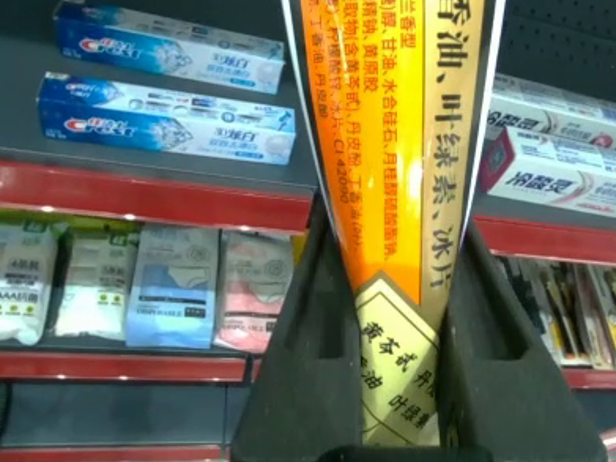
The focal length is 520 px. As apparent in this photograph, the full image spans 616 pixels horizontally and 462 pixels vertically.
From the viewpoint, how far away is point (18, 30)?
0.492 metres

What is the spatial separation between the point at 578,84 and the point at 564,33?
71 millimetres

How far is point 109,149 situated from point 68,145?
3.0 cm

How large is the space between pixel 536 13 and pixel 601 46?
0.122 metres

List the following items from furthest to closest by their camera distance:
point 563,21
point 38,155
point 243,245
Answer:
point 243,245 → point 563,21 → point 38,155

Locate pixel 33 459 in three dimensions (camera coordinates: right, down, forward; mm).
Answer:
(-522, 439, 1043)

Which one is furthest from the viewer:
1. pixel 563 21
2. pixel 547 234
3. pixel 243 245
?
pixel 243 245

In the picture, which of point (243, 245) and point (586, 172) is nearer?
point (586, 172)

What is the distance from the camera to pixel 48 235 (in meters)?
0.810

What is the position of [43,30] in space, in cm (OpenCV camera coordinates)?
(-24.5, -18.7, 50.0)

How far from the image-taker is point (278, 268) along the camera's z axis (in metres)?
0.843

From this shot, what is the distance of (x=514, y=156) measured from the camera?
47.0 cm

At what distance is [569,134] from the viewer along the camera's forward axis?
55.7 cm

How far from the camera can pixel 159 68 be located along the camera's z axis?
0.498 m

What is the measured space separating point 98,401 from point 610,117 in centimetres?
104.0

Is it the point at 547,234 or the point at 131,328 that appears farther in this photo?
the point at 131,328

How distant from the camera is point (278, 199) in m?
0.450

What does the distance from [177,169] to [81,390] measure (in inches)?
32.51

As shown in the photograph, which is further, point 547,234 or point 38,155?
point 547,234

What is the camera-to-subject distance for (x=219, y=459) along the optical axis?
3.722ft

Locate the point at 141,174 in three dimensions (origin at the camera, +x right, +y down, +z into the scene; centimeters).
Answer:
(-13.4, -4.6, 43.1)

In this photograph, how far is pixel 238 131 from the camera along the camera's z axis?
1.437 ft

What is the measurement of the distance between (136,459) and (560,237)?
95.6cm
